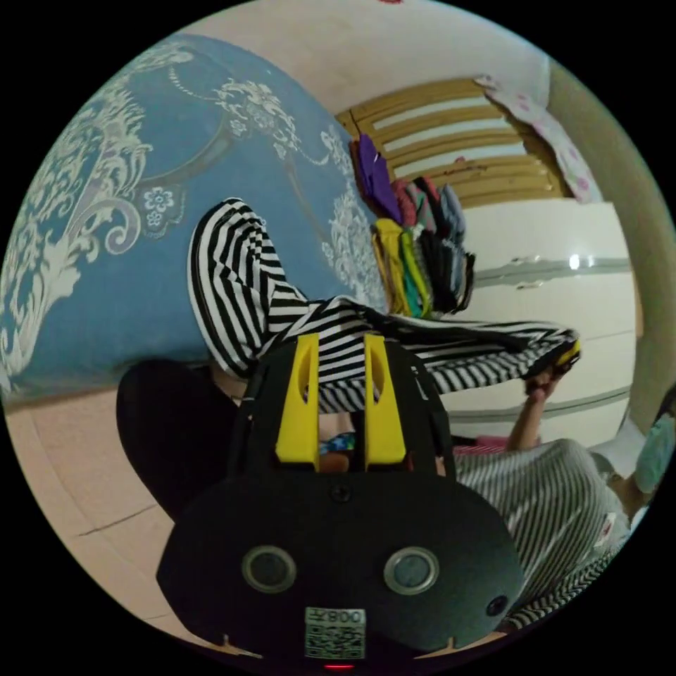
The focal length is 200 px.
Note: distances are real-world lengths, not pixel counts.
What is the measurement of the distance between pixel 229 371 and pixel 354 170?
0.888m

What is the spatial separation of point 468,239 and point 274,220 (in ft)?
4.978

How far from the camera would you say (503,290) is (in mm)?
1133

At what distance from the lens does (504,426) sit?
4.146ft

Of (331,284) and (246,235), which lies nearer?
(246,235)

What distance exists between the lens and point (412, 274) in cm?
64.6

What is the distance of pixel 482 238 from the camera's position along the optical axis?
1.130 meters

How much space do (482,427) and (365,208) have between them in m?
1.827

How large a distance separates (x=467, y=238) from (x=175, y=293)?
1.704 m

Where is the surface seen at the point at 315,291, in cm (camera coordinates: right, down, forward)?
(-4.6, -10.3, 37.4)

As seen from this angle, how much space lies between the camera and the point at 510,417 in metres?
1.236

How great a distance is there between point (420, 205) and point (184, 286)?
50.90 inches

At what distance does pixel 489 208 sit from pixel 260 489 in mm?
1879

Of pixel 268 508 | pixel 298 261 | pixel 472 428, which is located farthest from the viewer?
pixel 472 428

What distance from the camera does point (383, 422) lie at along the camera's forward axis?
0.237ft

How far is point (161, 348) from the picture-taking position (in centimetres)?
15.4

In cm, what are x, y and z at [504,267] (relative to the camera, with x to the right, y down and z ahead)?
(121.1, -56.0, 109.2)

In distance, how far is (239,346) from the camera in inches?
8.69

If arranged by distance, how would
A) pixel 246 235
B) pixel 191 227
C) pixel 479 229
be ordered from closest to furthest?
pixel 191 227, pixel 246 235, pixel 479 229

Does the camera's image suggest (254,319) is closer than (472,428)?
Yes

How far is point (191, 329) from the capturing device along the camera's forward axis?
18.2 centimetres

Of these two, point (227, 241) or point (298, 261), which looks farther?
point (298, 261)

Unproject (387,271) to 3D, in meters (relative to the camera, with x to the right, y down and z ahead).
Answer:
(0.173, -0.263, 0.679)
